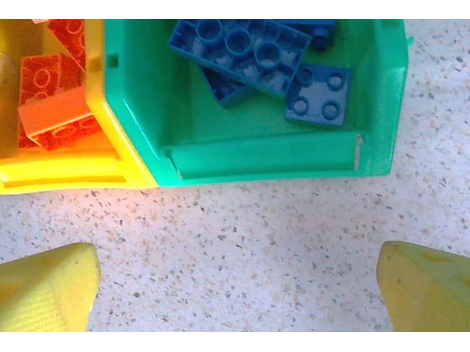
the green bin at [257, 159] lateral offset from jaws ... Right: 0.01 meters
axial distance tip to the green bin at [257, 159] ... 0.07 meters
